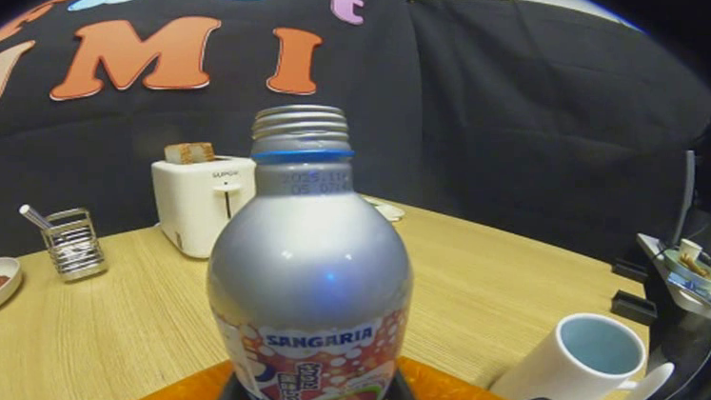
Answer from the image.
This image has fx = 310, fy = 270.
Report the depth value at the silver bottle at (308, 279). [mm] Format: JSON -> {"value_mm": 69}
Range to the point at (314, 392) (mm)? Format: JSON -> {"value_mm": 75}
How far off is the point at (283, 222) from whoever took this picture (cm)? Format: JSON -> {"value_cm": 7.5}
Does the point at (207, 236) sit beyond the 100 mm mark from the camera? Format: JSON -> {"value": true}
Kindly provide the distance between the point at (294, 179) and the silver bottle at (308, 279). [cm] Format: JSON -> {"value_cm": 3.0}
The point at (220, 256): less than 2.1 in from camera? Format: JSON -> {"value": false}
